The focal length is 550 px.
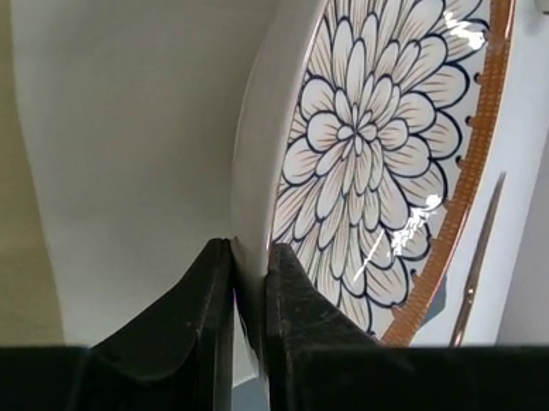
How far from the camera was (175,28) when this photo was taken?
0.540ft

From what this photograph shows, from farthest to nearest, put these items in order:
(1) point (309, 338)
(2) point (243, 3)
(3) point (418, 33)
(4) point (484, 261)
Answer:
(4) point (484, 261) > (3) point (418, 33) > (2) point (243, 3) > (1) point (309, 338)

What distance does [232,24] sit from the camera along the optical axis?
0.595 ft

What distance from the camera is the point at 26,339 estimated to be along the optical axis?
0.155 metres

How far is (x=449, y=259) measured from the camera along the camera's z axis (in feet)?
0.888

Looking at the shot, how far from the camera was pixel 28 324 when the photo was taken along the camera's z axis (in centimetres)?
15.1

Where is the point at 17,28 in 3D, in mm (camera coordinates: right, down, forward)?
(-61, -42, 129)

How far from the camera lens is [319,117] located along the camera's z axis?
0.179 meters

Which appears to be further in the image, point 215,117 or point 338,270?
point 338,270

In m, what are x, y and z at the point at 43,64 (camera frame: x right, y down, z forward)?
(-0.058, -0.035, 0.137)

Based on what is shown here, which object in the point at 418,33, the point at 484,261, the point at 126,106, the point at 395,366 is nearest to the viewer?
the point at 395,366

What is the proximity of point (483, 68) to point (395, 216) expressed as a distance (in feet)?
0.263

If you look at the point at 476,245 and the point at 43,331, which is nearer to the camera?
the point at 43,331

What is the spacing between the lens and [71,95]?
14.5 cm

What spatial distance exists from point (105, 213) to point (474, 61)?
181mm

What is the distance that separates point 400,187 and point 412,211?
0.015 metres

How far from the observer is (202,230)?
20.0 cm

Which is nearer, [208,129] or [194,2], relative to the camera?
[194,2]

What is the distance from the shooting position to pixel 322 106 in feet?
0.587

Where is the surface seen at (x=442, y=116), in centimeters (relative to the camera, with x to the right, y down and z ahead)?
(7.9, -4.2, 25.9)

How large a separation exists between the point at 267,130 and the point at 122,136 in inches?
2.43

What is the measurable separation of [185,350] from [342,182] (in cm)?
14.3

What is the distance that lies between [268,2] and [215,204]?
7.4cm
